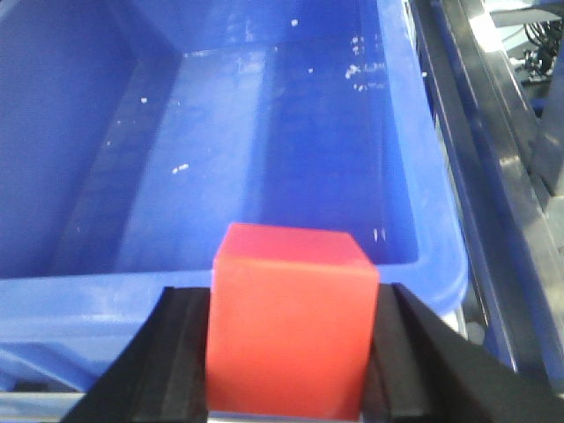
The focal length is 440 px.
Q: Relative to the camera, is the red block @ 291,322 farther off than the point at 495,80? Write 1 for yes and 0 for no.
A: 0
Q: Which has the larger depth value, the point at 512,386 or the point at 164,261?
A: the point at 164,261
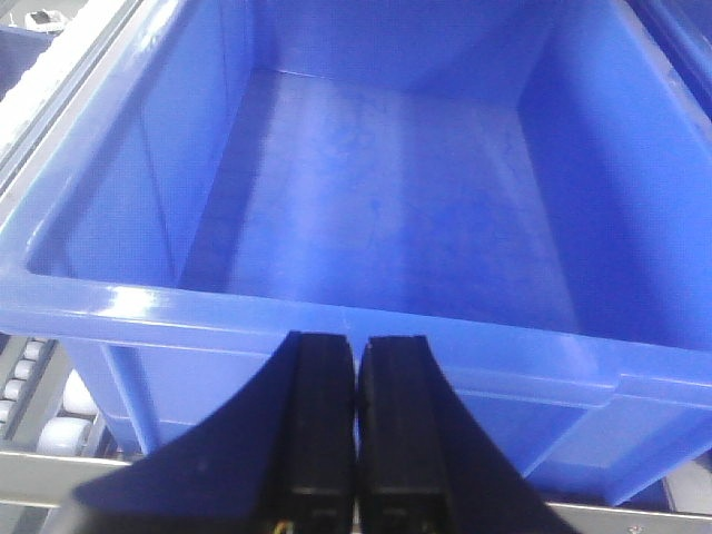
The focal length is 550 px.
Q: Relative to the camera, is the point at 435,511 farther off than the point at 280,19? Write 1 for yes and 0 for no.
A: 0
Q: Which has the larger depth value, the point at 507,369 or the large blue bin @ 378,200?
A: the large blue bin @ 378,200
